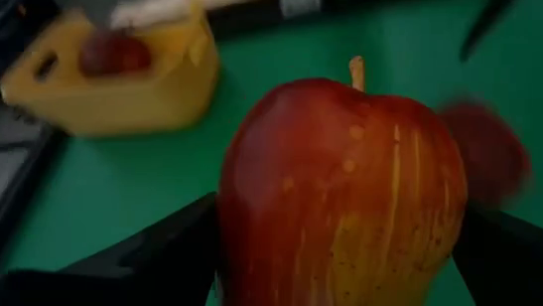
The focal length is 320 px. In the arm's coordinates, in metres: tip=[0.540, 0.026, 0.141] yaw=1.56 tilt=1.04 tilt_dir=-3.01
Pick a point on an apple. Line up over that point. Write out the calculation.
Apple: pixel (114, 55)
Going straight down, the gripper lands at: (341, 210)
Offset right in the image ≈ -0.209 m
Offset up in the image ≈ 0.209 m
Image right, in the arm's axes = (cos(yaw), sin(yaw)) = (cos(1.56), sin(1.56)) = (0.011, 1.000)
Image up, in the arm's axes = (-sin(yaw), cos(yaw)) = (-1.000, 0.011)
Move = offset right · image right + offset up · image up = -0.209 · (0.011, 1.000) + 0.209 · (-1.000, 0.011) = (-0.211, -0.207) m
New position = tip + move = (0.540, 0.026) + (-0.211, -0.207) = (0.329, -0.181) m
Length of the move = √((-0.211)² + (-0.207)²) = 0.296 m
Lined up to begin with (within 0.02 m)? 0.296 ≥ 0.02, so no
